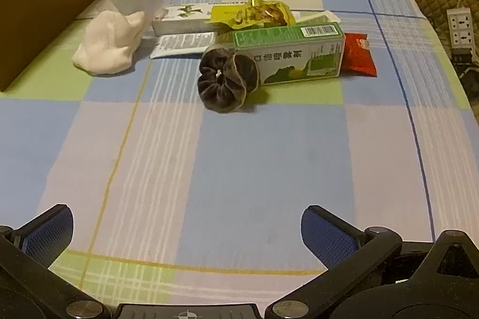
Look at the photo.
Prompt: If the yellow snack packet at column 258, row 13 were perfectly sharp in this shot, would any blur on the power strip come from it being in front of the focus or behind the focus?
1) in front of the focus
2) behind the focus
Response: 2) behind the focus

Prompt: For someone behind the camera facing the same way, is the red packet at column 359, row 56 on their left-hand side?
1) yes
2) no
Response: 2) no

Prompt: Dragging the white cloth at column 111, row 41 to the left in the image: toward the centre or away from the centre?
1) toward the centre
2) away from the centre
Response: 2) away from the centre

Prompt: To focus on the power strip instead of the yellow snack packet at column 258, row 13, should a photographer set the lens farther or nearer?
1) farther
2) nearer
Response: 1) farther

Prompt: After a vertical flip of this frame, where would the white cloth at column 111, row 41 appear: left or right?
1) left
2) right
Response: 1) left

